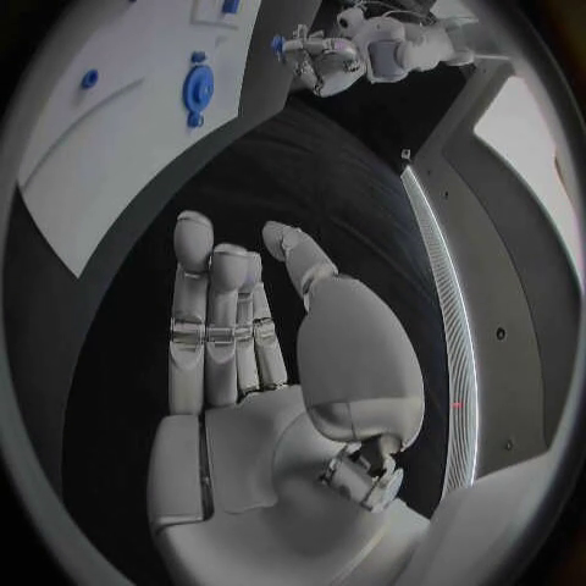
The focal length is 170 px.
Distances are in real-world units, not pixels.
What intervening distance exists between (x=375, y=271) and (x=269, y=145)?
1.17 meters

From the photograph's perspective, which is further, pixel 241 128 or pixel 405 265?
pixel 405 265

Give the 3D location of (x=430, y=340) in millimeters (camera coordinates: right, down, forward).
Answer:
(1159, 312, 1021)

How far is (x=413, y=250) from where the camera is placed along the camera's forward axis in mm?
1456

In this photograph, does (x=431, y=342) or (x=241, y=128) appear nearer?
(x=241, y=128)

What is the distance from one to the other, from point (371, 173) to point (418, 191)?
1.26 meters

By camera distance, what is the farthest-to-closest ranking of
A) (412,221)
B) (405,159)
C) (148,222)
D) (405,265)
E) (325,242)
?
(405,159)
(412,221)
(405,265)
(325,242)
(148,222)

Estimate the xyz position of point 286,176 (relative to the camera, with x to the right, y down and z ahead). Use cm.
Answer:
(-1.3, -67.3, 108.2)

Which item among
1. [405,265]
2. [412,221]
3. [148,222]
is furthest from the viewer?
[412,221]

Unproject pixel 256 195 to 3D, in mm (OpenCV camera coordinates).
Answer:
(-186, -463, 913)

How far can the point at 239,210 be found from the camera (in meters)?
0.83

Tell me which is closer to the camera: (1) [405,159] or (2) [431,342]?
(2) [431,342]

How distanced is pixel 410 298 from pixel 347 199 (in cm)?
83.6

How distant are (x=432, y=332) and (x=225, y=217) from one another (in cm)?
170.1

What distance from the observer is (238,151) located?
3.361ft

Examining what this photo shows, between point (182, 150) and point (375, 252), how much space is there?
1.24 m

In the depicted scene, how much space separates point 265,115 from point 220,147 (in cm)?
26.9

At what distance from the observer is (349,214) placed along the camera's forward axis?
1.18m

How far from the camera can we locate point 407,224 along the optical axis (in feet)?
5.53

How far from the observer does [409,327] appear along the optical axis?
962mm

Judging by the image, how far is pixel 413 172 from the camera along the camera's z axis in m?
2.31

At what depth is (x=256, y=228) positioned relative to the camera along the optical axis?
2.690ft

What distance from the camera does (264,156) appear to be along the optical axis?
1.09 meters
